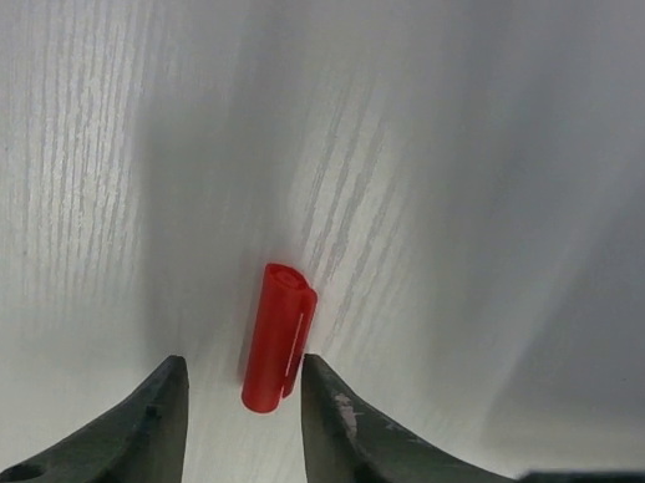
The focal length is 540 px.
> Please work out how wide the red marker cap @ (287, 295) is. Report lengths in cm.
The real width of the red marker cap @ (287, 295) is roughly 1.4 cm.
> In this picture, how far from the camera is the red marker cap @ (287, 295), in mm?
Measured from the camera, the red marker cap @ (287, 295) is 140 mm away.
